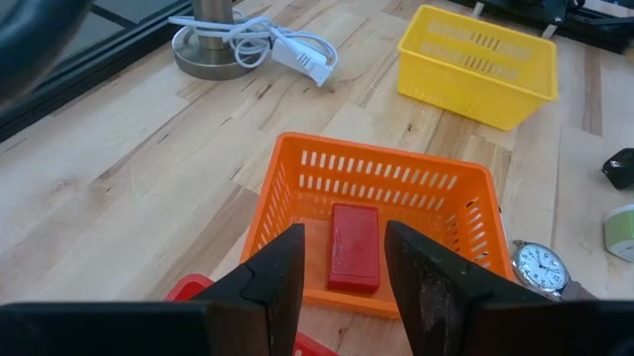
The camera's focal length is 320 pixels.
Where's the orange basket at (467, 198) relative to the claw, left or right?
right
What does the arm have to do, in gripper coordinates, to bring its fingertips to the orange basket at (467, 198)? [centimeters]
right by 10.0 cm, down by 3.8 cm, forward by 12.4 cm
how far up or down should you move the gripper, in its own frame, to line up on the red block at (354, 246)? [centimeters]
down by 6.6 cm
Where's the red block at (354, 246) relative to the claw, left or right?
right
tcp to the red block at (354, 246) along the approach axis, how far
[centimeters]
about 10.1 cm
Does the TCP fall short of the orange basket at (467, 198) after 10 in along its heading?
no
